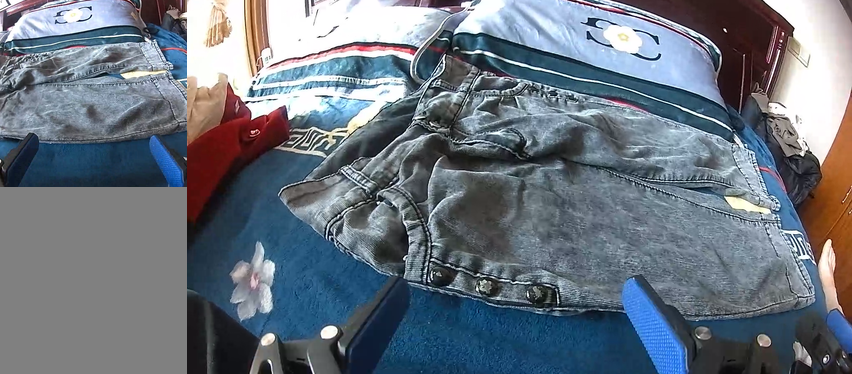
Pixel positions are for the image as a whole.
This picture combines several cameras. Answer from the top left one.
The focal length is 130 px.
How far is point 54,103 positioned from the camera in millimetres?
281

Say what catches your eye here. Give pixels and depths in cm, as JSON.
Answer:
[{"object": "faded grey-black denim pants", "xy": [72, 100], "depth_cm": 28.0}, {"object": "striped pale-blue pillow", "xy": [77, 18], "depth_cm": 50.1}]

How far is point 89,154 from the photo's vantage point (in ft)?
0.599

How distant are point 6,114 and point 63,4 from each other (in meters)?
0.583

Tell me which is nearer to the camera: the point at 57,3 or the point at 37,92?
the point at 37,92

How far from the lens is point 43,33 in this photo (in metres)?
0.508

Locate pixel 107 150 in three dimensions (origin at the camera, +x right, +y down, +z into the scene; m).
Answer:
(0.021, 0.085, 0.186)

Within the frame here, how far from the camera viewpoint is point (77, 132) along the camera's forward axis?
21.2 cm

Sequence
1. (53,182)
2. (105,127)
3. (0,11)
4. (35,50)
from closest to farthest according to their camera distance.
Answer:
(53,182) < (105,127) < (35,50) < (0,11)

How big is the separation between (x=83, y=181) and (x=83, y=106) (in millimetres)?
144

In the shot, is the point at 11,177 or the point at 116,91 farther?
the point at 116,91

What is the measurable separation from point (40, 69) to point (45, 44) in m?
0.219

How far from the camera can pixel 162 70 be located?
12.80 inches

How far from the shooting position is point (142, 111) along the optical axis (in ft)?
0.732

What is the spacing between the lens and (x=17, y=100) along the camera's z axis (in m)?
0.298

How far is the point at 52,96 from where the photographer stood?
11.86 inches

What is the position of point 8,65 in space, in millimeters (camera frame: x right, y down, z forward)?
(-322, -108, 420)

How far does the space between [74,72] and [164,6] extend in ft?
2.248
